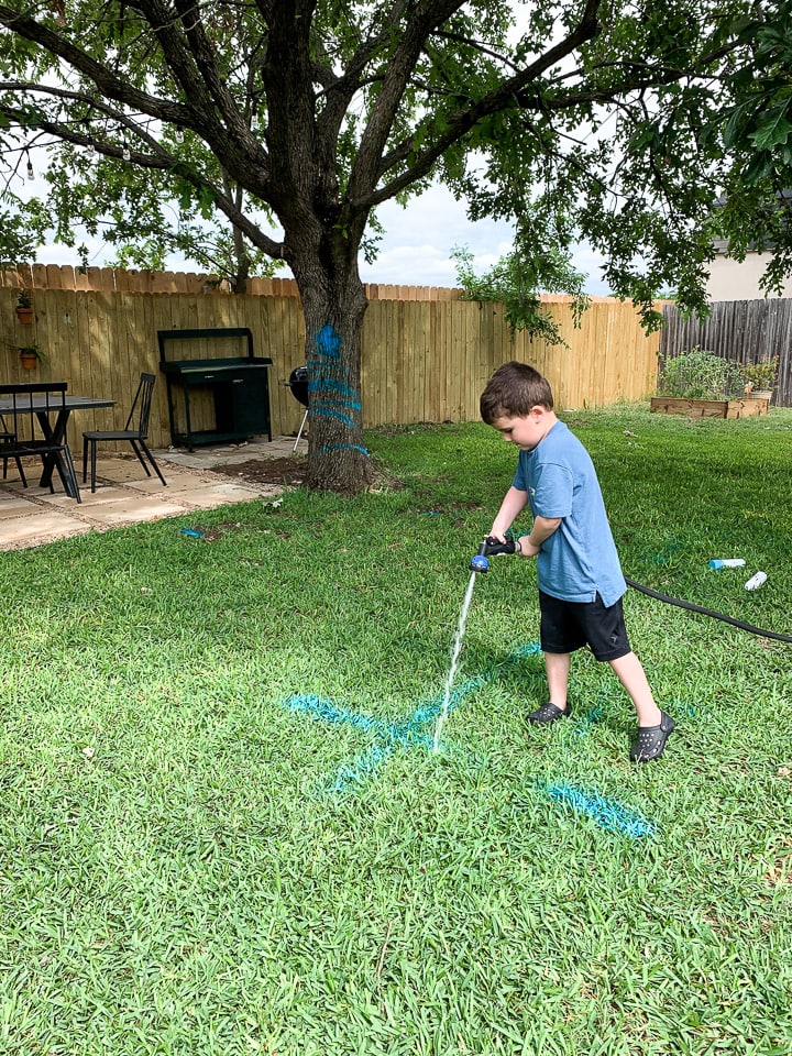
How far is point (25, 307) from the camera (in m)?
7.723
